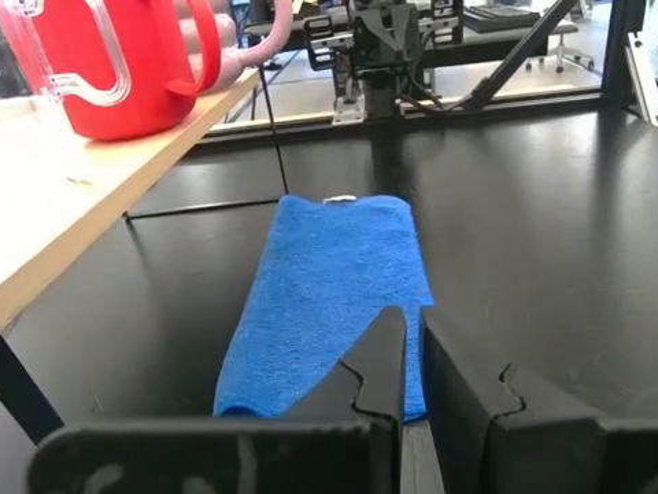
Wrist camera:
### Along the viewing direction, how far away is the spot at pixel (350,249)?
Somewhere near 39.9 cm.

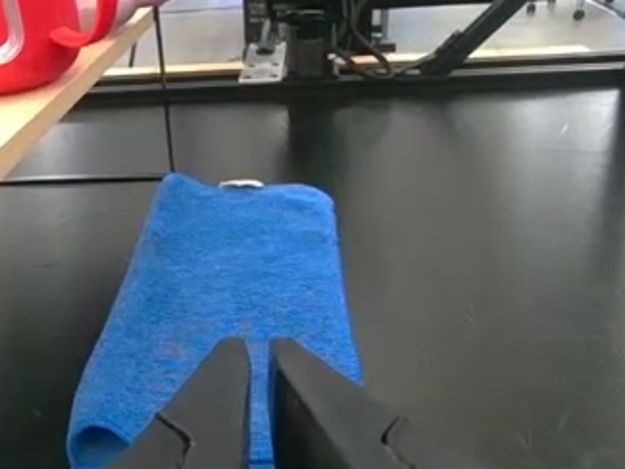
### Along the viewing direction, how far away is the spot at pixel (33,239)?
Somewhere near 46.0 cm.

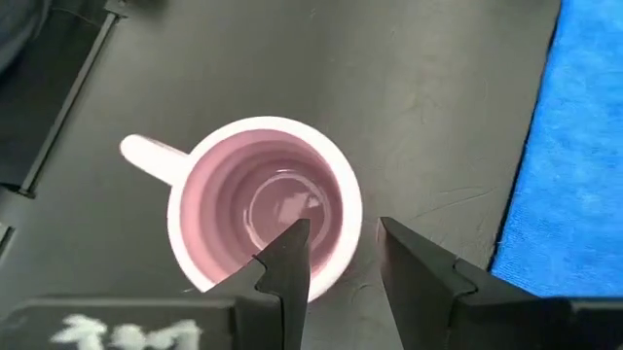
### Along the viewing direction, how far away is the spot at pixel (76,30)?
Somewhere near 27.0 cm.

